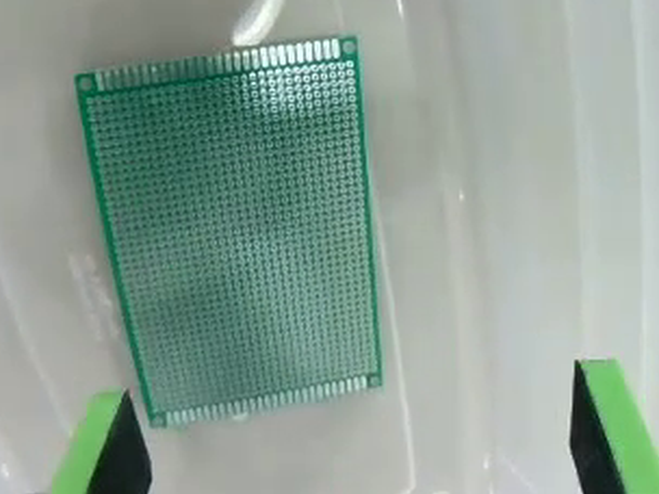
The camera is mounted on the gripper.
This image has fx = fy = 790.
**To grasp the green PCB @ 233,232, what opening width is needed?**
about 80 mm

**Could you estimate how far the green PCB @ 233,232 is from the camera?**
about 234 mm

